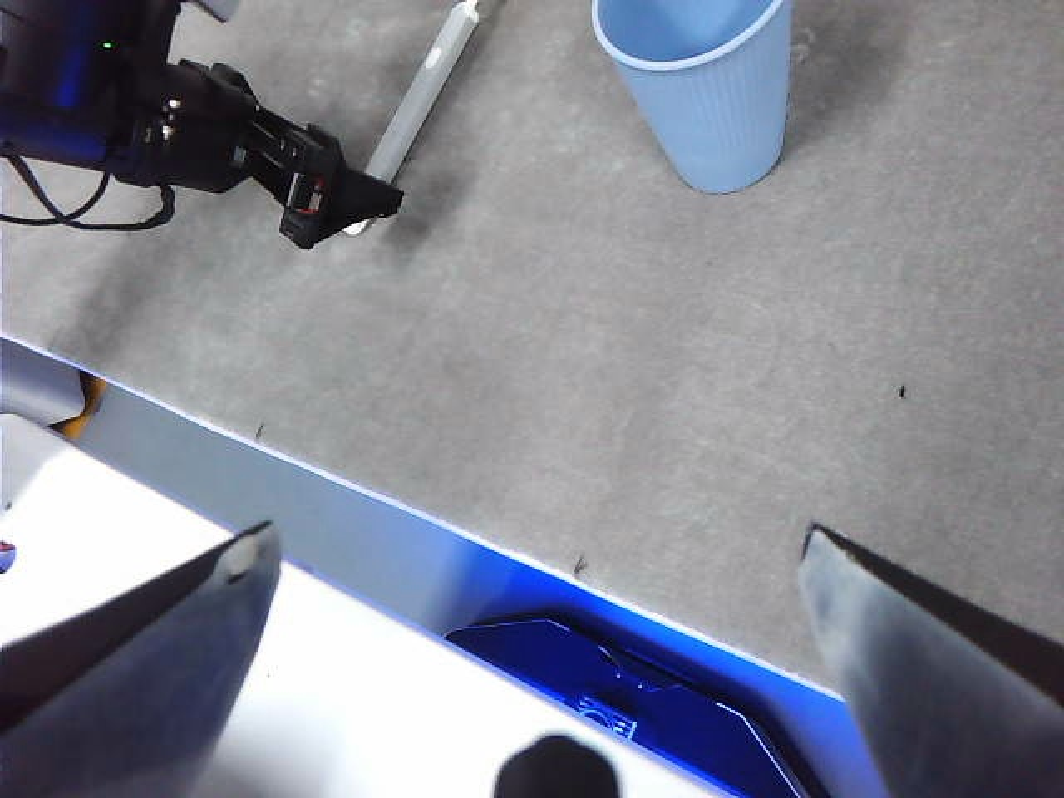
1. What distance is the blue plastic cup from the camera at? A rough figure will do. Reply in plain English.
About 30 cm.
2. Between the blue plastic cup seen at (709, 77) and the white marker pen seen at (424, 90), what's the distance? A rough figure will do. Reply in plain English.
About 22 cm.
